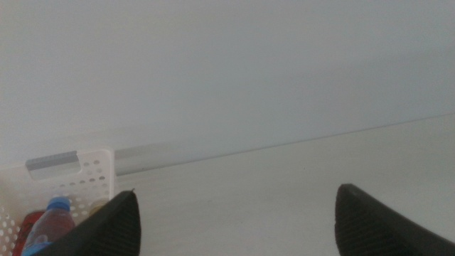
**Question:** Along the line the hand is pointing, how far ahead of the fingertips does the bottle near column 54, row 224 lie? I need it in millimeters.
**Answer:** About 277mm.

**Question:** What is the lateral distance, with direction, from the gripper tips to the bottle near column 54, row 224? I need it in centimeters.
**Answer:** Roughly 24.9cm left.

